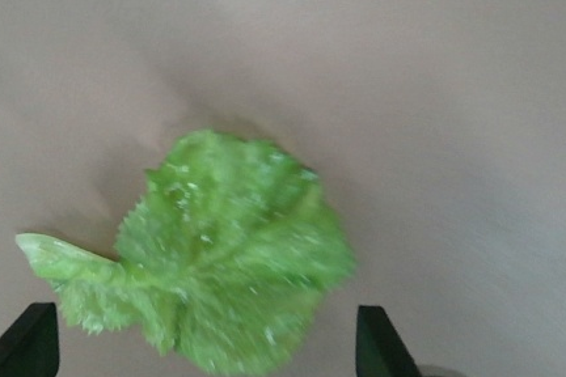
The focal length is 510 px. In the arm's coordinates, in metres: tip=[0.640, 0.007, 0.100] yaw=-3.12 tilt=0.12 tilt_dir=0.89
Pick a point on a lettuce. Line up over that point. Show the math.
Lettuce: at (227, 248)
Going straight down, the gripper lands at: (233, 231)
Gap right in the image ≈ -0.003 m
Gap up in the image ≈ -0.009 m
Image right, in the arm's axes = (cos(yaw), sin(yaw)) = (cos(-3.12), sin(-3.12)) = (-1.000, -0.022)
Image up, in the arm's axes = (-sin(yaw), cos(yaw)) = (0.022, -1.000)
Move = gap right · image right + gap up · image up = -0.003 · (-1.000, -0.022) + (-0.009) · (0.022, -1.000) = (0.003, 0.009) m
Target = tip + move = (0.640, 0.007) + (0.003, 0.009) = (0.643, 0.016) m
Distance to move = √(0.003² + 0.009²) = 0.009 m
Already lined up (within 0.02 m)? 0.009 < 0.02, so yes
